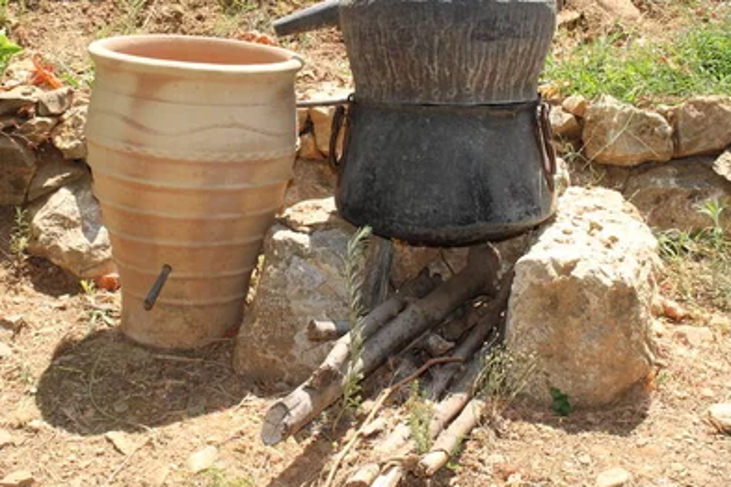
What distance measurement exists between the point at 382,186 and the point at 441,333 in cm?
48

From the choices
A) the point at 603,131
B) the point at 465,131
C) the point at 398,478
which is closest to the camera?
the point at 398,478

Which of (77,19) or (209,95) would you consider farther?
(77,19)

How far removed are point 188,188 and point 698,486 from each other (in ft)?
5.29

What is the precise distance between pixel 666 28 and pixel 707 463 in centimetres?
280

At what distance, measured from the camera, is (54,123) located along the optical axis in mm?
4459

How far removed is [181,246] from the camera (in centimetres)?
361

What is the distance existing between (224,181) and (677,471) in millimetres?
1493

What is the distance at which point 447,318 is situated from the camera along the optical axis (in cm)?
357

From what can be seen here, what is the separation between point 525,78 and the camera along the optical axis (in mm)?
3426

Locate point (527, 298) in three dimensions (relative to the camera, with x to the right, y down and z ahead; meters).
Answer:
(0.44, 0.15, 3.28)

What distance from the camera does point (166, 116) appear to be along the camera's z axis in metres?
3.46

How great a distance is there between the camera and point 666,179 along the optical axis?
179 inches

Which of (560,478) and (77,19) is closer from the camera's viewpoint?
(560,478)

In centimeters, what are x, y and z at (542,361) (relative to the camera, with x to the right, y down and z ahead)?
(48, 32, 331)

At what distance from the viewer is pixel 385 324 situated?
3369 millimetres

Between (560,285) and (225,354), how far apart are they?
3.62 feet

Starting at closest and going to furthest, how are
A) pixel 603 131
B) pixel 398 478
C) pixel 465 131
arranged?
pixel 398 478 < pixel 465 131 < pixel 603 131

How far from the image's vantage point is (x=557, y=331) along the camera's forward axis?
3279mm

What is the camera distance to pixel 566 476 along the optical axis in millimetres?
3003

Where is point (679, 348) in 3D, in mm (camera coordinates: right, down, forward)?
(952, 318, 3700)

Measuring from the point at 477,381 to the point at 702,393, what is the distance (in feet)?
2.27

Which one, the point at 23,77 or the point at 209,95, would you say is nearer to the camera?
the point at 209,95
